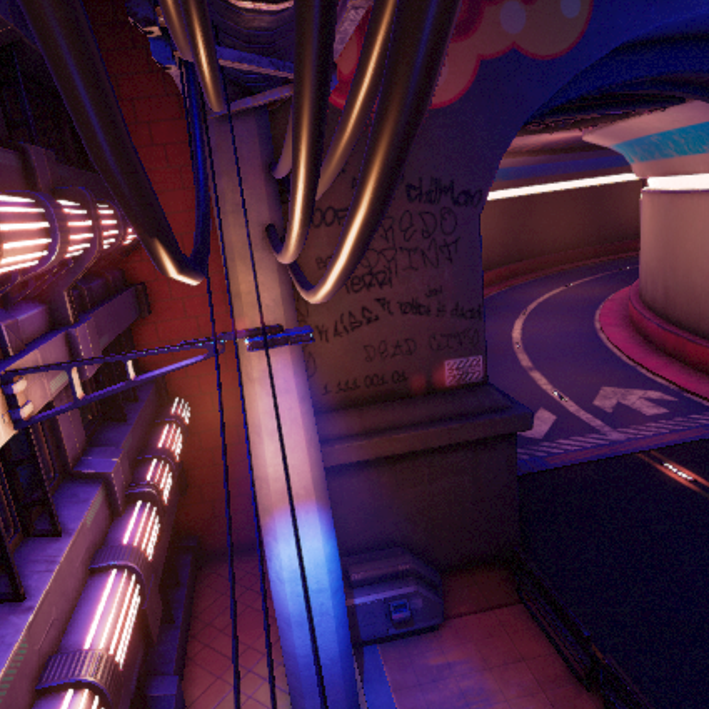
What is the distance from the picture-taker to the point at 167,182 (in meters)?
12.0

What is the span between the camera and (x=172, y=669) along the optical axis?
33.7ft

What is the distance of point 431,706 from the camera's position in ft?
32.3

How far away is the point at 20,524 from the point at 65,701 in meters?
2.20

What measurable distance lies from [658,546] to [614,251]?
52.6m

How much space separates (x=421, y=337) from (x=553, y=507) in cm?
735

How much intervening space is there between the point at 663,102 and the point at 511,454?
43.4ft

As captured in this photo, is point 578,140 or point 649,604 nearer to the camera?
point 649,604

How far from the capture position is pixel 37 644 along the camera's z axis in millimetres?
5232

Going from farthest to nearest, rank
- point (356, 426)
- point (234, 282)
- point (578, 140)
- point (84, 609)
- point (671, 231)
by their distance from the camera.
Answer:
point (578, 140)
point (671, 231)
point (356, 426)
point (234, 282)
point (84, 609)

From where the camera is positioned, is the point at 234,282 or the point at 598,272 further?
the point at 598,272

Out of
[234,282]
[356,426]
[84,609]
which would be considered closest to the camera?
[84,609]

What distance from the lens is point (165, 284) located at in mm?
12580

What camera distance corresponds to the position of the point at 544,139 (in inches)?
1687

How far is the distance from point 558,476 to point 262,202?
43.4 feet

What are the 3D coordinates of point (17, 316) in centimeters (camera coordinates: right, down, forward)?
(-426, -49, 652)

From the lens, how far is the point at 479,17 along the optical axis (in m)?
10.6

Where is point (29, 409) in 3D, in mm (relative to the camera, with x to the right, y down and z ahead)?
(-3436, 576, 5462)

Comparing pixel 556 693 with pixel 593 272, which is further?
pixel 593 272

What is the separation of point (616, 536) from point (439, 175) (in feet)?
33.7

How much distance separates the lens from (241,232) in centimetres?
908

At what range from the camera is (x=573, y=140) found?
158ft

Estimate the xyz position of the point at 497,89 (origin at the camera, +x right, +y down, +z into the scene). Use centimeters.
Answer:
(291, -544, 1101)
